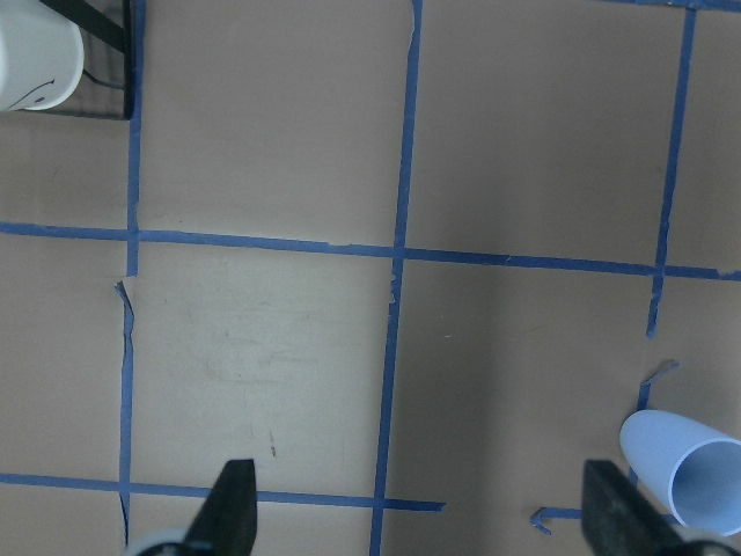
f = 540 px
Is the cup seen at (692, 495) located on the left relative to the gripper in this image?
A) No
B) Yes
A
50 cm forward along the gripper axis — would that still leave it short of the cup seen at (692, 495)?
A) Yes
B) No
B
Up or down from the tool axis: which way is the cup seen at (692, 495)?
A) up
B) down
B
